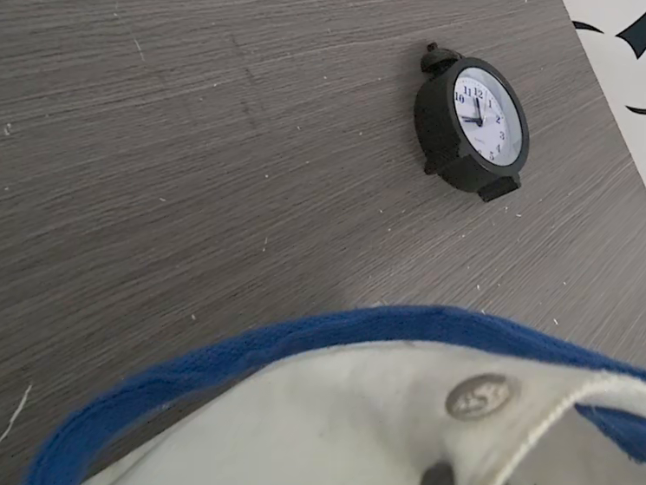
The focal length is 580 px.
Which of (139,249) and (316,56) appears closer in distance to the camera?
(139,249)

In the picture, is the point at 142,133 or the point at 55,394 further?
the point at 142,133

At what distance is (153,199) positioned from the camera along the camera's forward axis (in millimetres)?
347

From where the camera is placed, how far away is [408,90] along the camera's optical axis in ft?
1.582

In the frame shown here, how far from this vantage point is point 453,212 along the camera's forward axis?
474mm

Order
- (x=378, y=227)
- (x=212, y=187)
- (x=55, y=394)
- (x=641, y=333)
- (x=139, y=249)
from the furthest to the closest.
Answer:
(x=641, y=333) → (x=378, y=227) → (x=212, y=187) → (x=139, y=249) → (x=55, y=394)

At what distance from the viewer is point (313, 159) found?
1.350 feet

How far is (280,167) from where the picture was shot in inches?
15.55

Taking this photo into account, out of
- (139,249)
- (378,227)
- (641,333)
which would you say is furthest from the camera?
(641,333)

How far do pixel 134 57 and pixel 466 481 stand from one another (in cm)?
33.0

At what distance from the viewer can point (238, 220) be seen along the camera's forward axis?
37.1cm

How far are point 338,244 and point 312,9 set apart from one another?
0.174 meters

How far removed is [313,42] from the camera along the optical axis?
43.9cm

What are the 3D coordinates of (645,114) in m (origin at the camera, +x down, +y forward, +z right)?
(-0.162, 0.715, 0.442)

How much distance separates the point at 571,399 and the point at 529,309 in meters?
0.430

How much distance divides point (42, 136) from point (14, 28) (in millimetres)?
57

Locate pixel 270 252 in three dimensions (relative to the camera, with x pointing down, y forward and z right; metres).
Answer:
(0.004, 0.376, -0.028)

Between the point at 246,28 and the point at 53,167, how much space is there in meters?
0.154

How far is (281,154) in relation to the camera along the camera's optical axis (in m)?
0.399

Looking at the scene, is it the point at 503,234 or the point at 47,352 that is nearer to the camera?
the point at 47,352

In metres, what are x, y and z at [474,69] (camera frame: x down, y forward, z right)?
(-0.139, 0.473, 0.131)

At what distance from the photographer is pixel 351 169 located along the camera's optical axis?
42.7 cm

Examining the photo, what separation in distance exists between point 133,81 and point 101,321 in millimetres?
127
